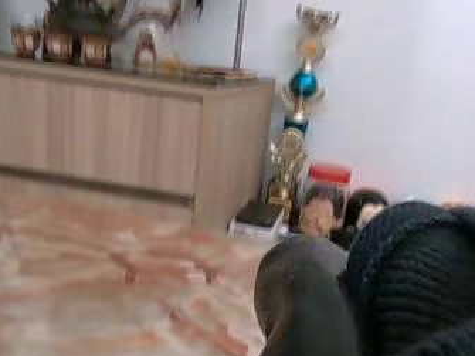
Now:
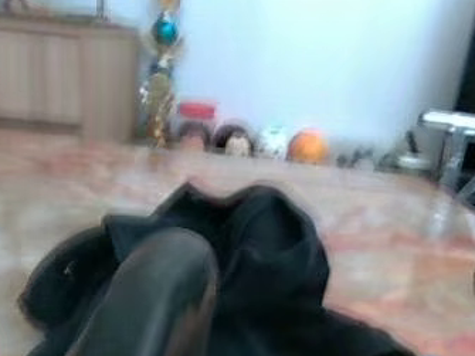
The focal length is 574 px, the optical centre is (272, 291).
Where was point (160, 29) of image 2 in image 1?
[300, 81]
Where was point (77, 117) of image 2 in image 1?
[190, 187]
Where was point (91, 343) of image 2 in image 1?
on the gripper
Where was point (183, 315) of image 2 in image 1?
on the gripper
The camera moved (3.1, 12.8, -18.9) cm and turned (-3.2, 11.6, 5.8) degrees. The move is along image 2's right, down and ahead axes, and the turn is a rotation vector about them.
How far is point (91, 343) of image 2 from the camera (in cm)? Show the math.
In image 1: it moves with the camera, so can't triangulate
Estimated depth ≈ 6.5 cm
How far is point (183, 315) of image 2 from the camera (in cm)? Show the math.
In image 1: it moves with the camera, so can't triangulate
Estimated depth ≈ 7.3 cm
